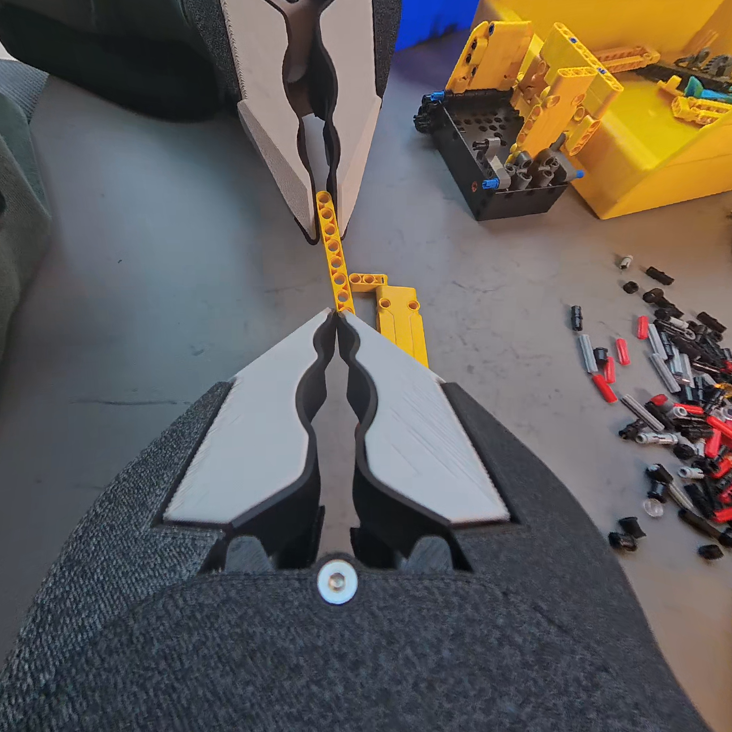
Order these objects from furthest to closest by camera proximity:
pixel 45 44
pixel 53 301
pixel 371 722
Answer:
1. pixel 45 44
2. pixel 53 301
3. pixel 371 722

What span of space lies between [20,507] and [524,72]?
0.387m

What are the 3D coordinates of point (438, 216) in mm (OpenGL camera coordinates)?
(47, 103, -244)

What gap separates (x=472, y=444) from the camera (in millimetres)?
81

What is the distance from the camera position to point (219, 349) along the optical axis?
0.179 metres

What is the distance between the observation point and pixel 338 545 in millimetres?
157

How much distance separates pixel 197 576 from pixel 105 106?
0.315 meters

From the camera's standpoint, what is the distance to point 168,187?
0.694ft

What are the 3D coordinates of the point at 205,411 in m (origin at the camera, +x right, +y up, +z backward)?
(-0.039, -0.011, -0.084)

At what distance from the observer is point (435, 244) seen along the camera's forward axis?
0.766ft

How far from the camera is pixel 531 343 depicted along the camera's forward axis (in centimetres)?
21.7

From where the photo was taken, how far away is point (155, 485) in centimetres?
6.7

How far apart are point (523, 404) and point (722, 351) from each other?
0.137 meters

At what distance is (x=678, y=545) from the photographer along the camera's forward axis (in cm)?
18.6

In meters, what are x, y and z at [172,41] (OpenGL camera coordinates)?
(-0.133, 0.221, -0.225)

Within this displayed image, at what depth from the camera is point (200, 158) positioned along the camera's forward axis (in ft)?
0.739

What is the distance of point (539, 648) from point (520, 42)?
12.36 inches

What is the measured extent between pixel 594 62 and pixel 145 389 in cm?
30.9

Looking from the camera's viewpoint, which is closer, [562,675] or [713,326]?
[562,675]

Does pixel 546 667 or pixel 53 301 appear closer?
pixel 546 667

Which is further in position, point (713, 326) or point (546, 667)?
point (713, 326)

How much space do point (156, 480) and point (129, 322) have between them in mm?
141

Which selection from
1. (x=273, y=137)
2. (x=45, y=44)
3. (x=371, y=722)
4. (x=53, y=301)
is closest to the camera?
(x=371, y=722)
